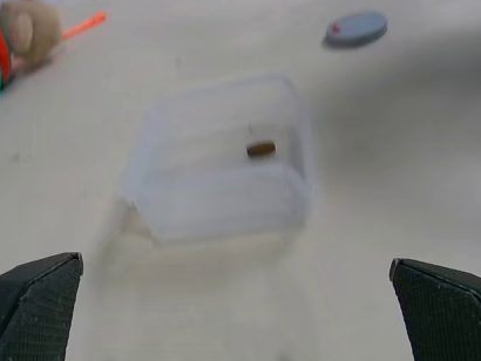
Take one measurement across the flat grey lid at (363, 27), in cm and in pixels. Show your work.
Physical span ≈ 5.6 cm
Opposite edges: (323, 38), (386, 22)
Apparent span = √((386 − 323)² + (38 − 22)²) = 65 px
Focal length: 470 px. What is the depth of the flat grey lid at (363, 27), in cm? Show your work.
Depth = focal length × physical span / apparent span = 470 × 5.6 / 65 = 40.5 cm
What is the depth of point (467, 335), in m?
0.075
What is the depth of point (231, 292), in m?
0.244
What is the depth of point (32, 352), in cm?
7.5
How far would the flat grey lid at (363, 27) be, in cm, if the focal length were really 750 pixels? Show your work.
Depth = focal length × physical span / apparent span = 750 × 5.6 / 65 = 64.6 cm
